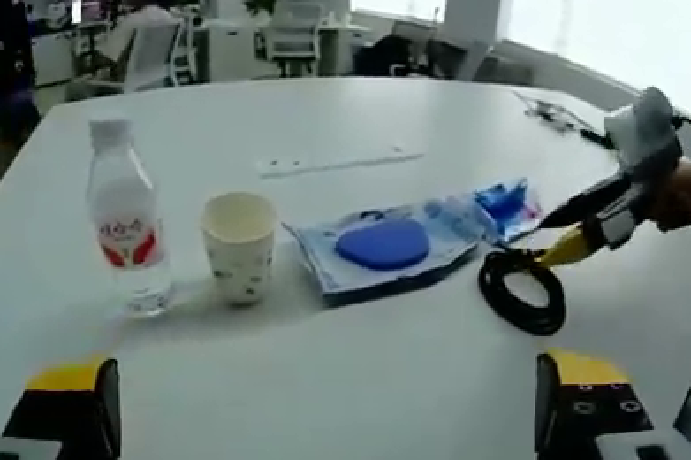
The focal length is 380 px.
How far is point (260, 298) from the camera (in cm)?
33.4
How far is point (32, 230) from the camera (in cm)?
37.7
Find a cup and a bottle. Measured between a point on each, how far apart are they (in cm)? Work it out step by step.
Cup: at (237, 222), depth ≈ 33.6 cm
Bottle: at (121, 190), depth ≈ 23.5 cm
Gap in the image plane ≈ 6.9 cm
Depth gap = 33.6 - 23.5 = 10.1 cm
Straight-line distance = √(gap in the image plane² + depth gap²) = √(6.9² + 10.1²) = 12.2 cm
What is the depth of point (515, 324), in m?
0.315
